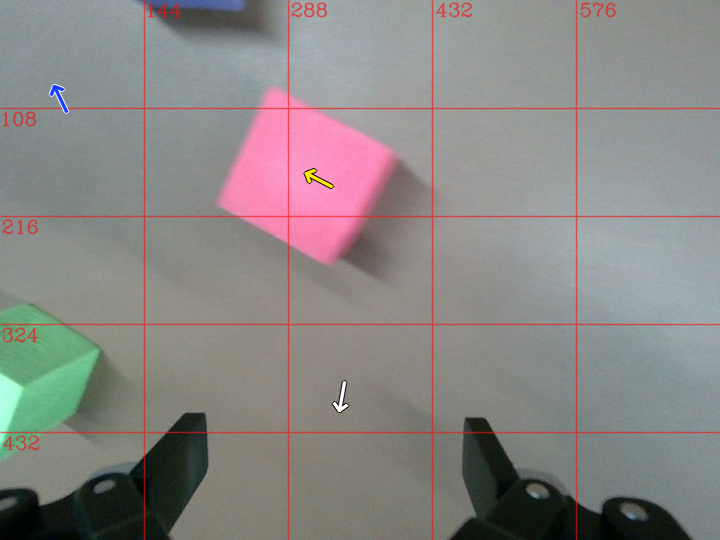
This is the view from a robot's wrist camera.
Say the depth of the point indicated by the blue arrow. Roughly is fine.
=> 26 centimetres
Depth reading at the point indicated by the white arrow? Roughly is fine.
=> 28 centimetres
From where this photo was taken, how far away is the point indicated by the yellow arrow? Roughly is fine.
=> 19 centimetres
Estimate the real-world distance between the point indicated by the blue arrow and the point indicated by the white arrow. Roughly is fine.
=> 27 centimetres
